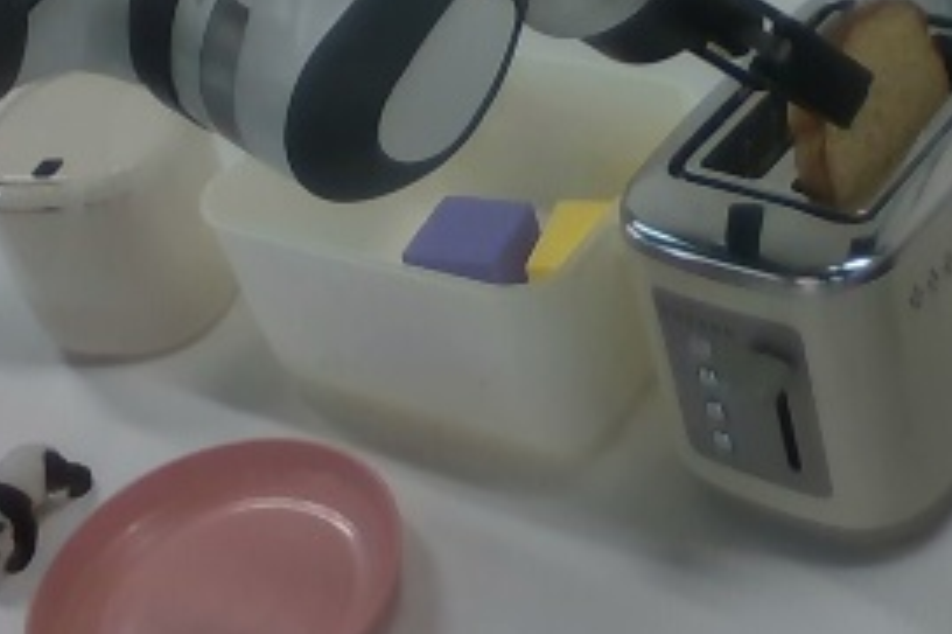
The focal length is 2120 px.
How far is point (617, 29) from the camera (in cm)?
84.4
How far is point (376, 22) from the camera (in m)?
0.714
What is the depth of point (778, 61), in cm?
86.3
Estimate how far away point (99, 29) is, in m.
0.780
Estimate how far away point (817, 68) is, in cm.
87.8
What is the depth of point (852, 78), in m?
0.897
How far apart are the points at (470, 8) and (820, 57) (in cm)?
20.3
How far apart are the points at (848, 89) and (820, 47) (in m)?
0.035
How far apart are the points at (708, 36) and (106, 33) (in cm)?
24.6
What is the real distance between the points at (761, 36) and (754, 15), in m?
0.013
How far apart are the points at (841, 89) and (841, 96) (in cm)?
0.3
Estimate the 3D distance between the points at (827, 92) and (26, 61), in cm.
33.7
